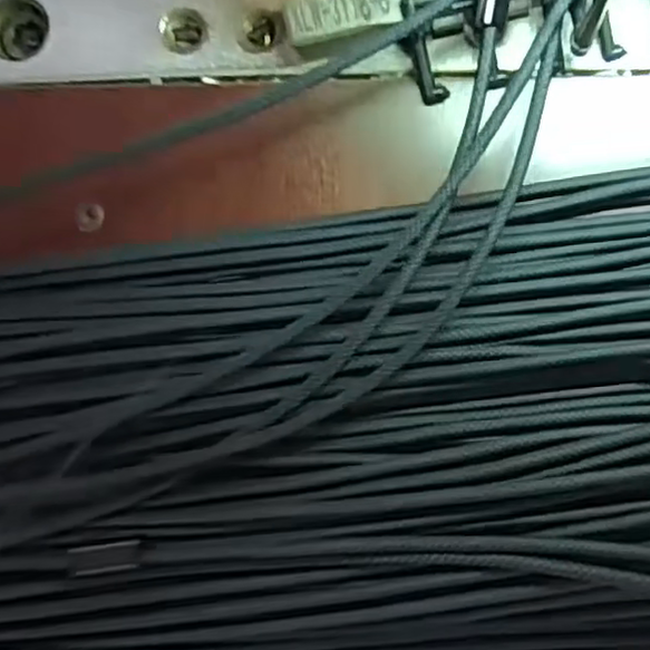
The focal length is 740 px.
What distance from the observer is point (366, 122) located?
0.244 m

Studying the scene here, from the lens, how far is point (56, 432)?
0.242 meters

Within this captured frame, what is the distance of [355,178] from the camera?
0.249 meters

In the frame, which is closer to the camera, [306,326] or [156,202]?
[306,326]

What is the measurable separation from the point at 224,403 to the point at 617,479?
118 millimetres

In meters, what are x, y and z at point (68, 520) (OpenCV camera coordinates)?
(-0.068, 0.054, 0.241)

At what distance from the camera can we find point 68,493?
0.787ft

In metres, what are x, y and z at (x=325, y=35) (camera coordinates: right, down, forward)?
(0.002, -0.090, 0.228)

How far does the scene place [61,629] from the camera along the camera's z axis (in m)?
0.252

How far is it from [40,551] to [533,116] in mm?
186

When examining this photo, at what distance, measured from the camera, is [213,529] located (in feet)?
0.782

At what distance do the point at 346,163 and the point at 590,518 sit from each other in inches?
5.37

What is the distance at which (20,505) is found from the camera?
0.242 meters

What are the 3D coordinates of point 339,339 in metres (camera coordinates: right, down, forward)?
(0.007, 0.003, 0.221)

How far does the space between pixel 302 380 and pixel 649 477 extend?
0.350 ft

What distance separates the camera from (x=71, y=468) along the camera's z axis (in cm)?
23.9

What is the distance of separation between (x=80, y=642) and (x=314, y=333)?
0.118 metres

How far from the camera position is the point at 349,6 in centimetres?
22.5
